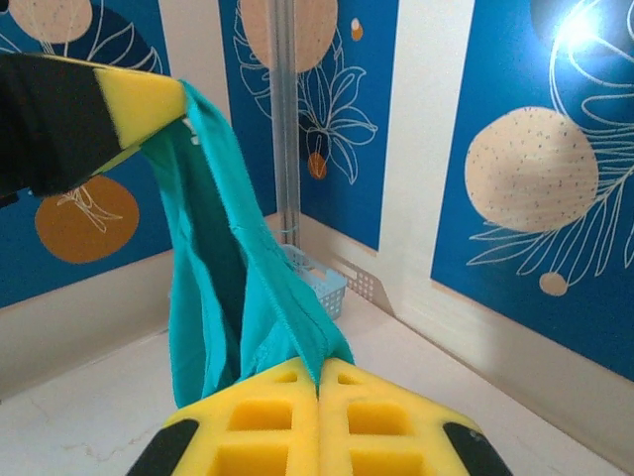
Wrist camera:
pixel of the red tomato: not in frame
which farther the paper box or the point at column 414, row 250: no paper box in this image
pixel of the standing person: no standing person in view
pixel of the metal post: column 287, row 119
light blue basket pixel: column 323, row 283
